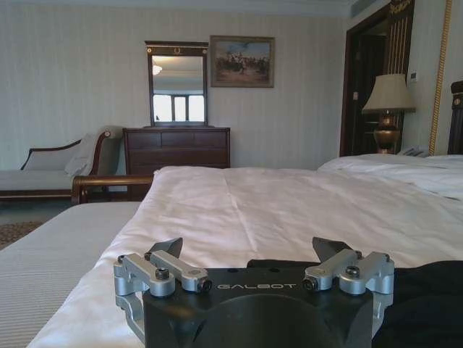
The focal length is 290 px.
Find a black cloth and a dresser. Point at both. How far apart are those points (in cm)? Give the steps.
Black cloth: pixel (427, 290), depth ≈ 38.7 cm
Dresser: pixel (175, 149), depth ≈ 312.1 cm
Difference across the image ≈ 100.9 cm
Depth difference = 312.1 - 38.7 = 273.4 cm
Straight-line distance = √(difference across the image² + depth difference²) = √(100.9² + 273.4²) = 291.4 cm
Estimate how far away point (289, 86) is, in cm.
366.9
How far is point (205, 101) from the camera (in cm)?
351.1
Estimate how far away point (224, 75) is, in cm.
352.3
